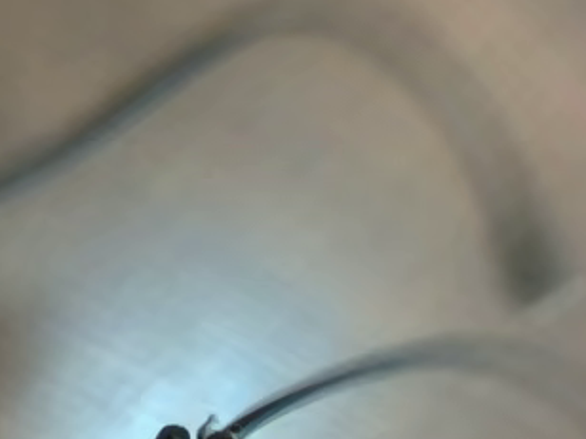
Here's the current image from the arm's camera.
From where the picture was taken, the point at (x=554, y=105) is about 30 cm away.
The estimated distance from the point at (x=358, y=417) to the point at (x=16, y=373) is 12 cm.
The distance between the lens and the point at (x=358, y=417) is 22 cm.
Between the point at (x=373, y=67) and the point at (x=531, y=107), the one closer to the camera is the point at (x=373, y=67).
